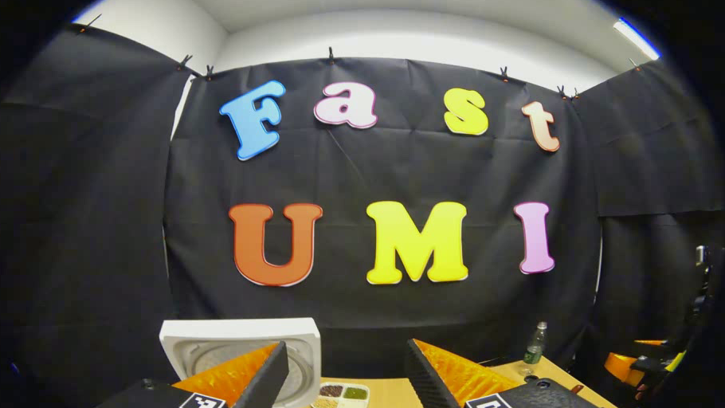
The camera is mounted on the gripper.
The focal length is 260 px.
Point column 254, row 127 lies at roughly 78.9 centimetres from the camera.
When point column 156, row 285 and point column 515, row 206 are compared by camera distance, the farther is point column 515, row 206.
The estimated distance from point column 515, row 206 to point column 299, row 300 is 79.1 centimetres.
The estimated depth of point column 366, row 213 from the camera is 76.9 centimetres.
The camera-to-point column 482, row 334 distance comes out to 69.9 centimetres.
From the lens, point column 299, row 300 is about 70.1 centimetres away.
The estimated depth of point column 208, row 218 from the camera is 71.7 centimetres.
